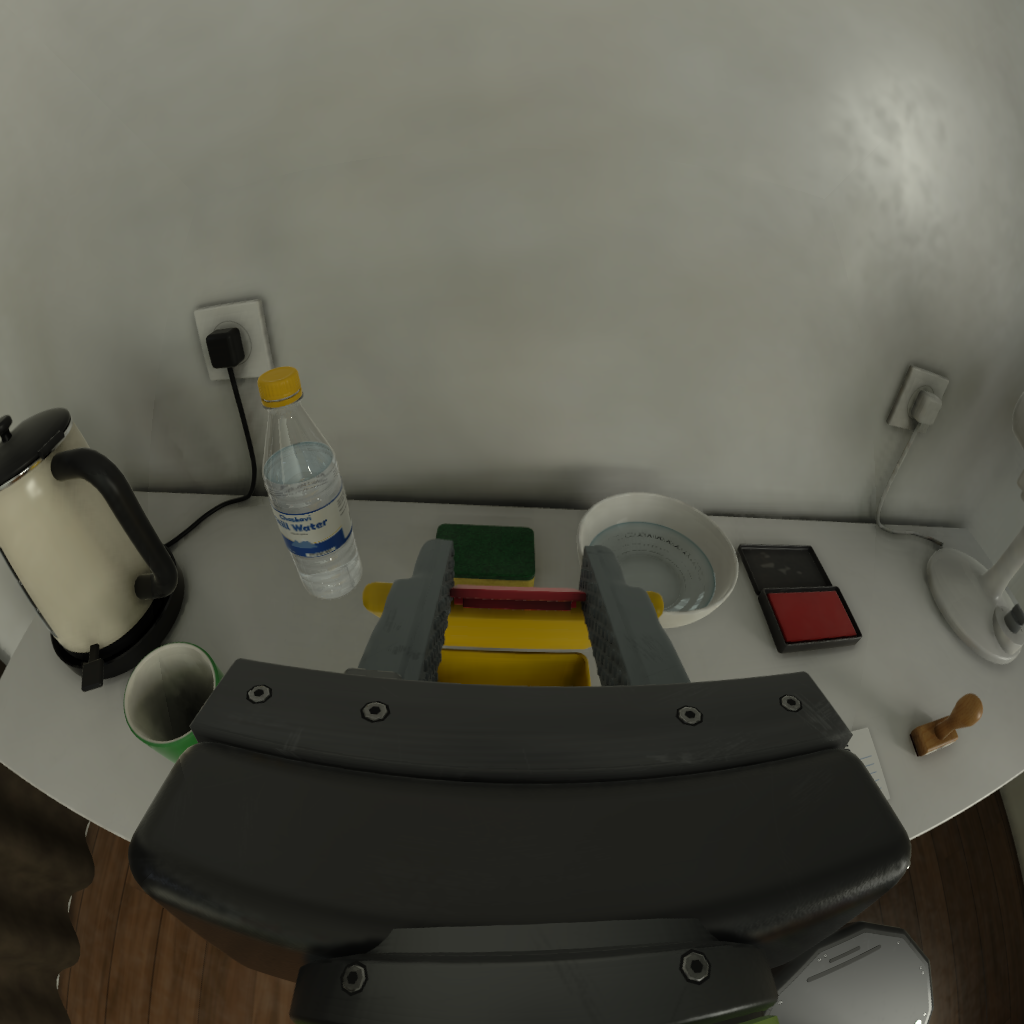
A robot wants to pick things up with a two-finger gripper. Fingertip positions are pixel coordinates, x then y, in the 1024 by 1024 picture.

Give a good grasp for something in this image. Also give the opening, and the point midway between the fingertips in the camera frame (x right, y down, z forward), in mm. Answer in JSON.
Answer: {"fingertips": [[948, 696], [966, 740]], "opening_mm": 51, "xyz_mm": [419, 194, 258]}

